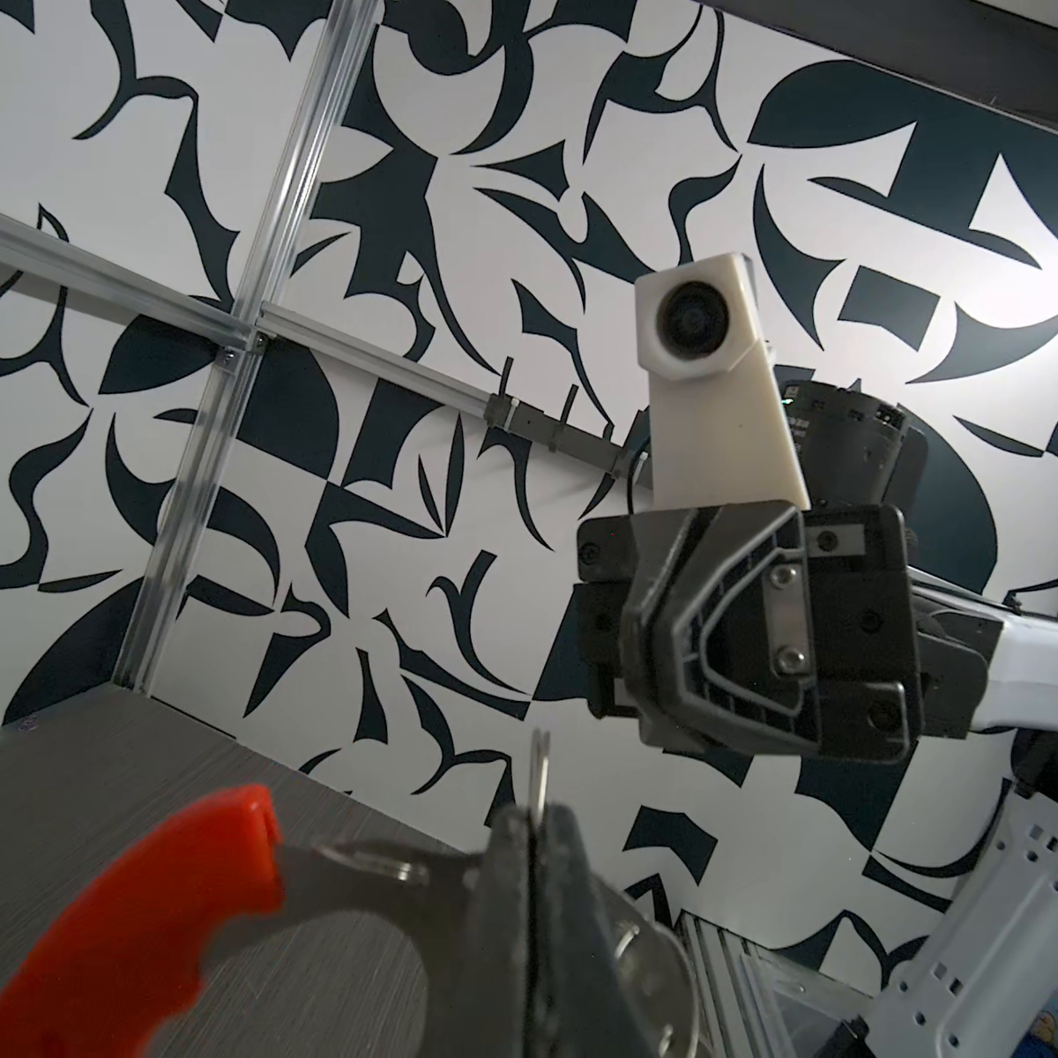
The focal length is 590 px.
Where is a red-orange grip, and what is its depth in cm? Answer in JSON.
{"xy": [145, 923], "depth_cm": 9.7}
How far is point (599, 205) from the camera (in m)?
0.686
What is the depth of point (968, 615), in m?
0.275
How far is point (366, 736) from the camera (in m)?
0.733
